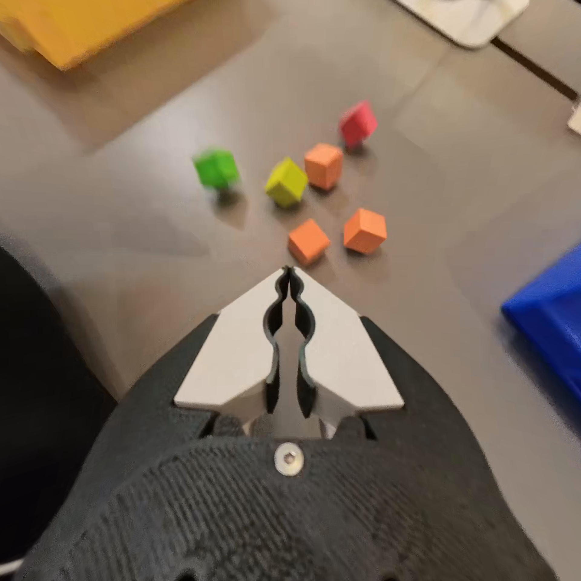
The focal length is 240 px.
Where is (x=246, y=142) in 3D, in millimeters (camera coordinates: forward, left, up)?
(254, 45, 154)

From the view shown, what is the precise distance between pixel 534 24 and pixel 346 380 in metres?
0.568

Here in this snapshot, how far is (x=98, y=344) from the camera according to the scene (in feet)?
0.641

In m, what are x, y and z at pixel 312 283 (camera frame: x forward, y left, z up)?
(0.116, -0.010, 0.004)

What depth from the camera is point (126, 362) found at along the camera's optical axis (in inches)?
7.64

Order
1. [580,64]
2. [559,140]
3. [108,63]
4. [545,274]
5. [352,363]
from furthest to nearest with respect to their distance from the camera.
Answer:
[580,64] > [559,140] > [108,63] > [545,274] > [352,363]

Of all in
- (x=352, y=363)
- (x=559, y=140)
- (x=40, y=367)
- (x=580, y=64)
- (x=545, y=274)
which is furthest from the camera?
(x=580, y=64)

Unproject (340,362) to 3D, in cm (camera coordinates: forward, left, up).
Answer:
(7.6, -1.6, -2.2)

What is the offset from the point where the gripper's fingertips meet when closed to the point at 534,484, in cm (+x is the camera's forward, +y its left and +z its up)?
(4.2, -19.4, -16.9)

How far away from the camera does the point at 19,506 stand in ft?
0.387

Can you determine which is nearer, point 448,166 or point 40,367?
point 40,367

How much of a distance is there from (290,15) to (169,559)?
46.7 cm

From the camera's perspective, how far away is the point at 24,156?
22.9cm

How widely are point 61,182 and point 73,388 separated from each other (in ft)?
0.621

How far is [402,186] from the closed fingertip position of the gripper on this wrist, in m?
0.182

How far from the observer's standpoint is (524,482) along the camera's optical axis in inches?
7.64

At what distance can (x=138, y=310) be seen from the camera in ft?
0.670

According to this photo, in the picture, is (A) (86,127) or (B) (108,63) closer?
(A) (86,127)

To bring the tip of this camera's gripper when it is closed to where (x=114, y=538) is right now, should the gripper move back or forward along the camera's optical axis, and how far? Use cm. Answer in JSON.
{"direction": "back", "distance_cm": 11.3}

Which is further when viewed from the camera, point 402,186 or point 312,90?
point 312,90

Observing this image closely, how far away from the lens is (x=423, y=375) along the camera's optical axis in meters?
0.072

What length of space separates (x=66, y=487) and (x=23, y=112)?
1.097 ft

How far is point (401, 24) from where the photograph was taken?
12.40 inches

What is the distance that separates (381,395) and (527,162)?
36.2 cm

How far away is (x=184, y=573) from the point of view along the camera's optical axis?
3.7 cm

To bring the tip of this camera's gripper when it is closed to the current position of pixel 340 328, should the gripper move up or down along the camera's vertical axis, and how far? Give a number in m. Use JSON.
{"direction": "down", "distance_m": 0.028}
